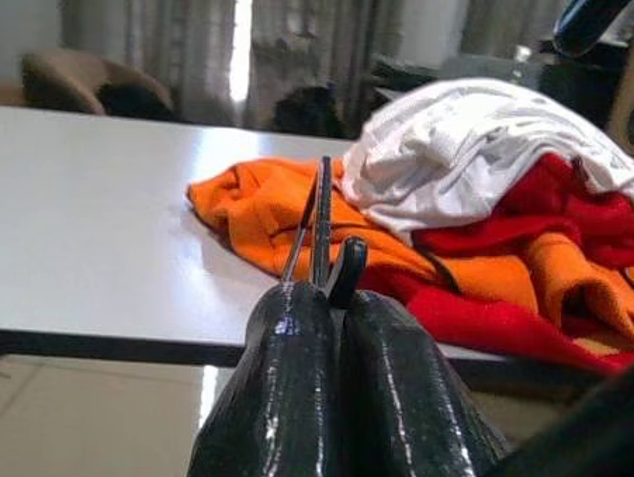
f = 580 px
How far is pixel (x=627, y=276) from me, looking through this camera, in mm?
The depth is 410 mm.
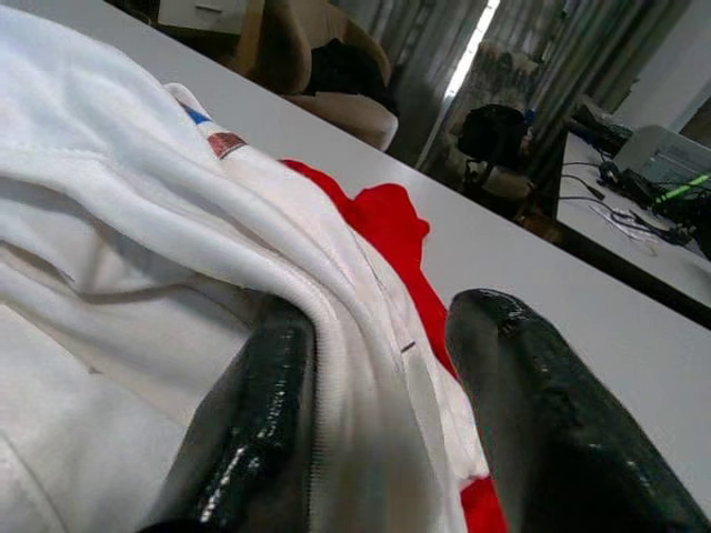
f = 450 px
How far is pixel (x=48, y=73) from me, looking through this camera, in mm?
The depth is 114 mm.
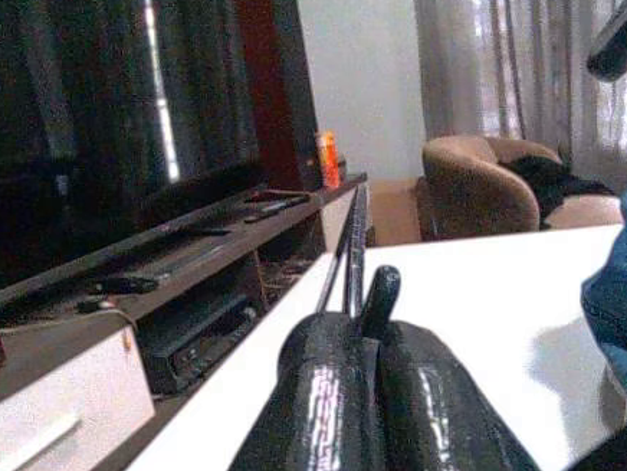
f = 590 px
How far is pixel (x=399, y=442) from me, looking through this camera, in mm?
The depth is 68 mm.
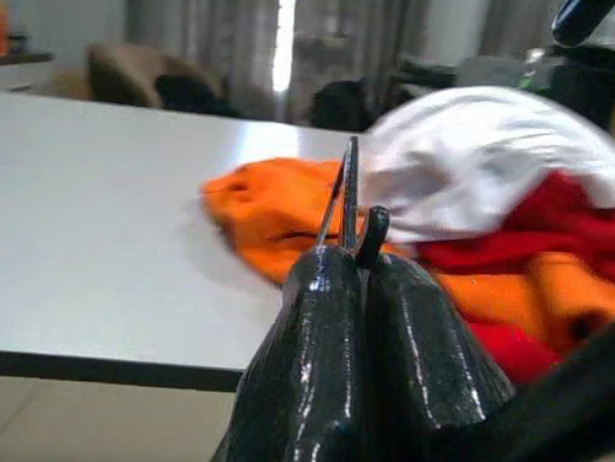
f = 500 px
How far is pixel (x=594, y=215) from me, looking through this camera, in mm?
The depth is 313 mm.
